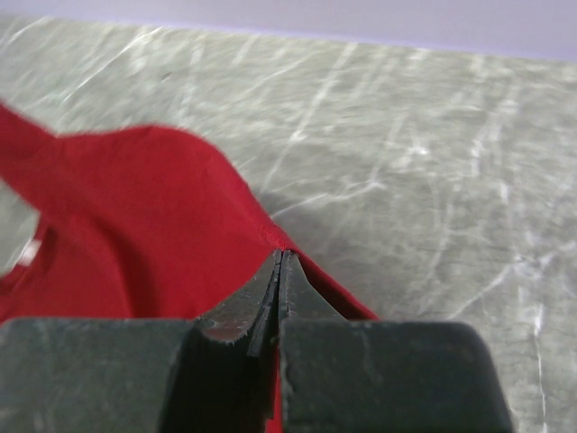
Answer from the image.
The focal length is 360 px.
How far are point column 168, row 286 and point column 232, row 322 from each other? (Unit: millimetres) Estimated: 389 mm.
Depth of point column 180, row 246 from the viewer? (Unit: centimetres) About 42.6 cm.
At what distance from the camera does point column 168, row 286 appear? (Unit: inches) Estimated at 17.1 in.
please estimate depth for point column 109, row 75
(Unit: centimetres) Roughly 57.8 cm.
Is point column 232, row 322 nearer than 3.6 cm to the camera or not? no
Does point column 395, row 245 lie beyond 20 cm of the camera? yes
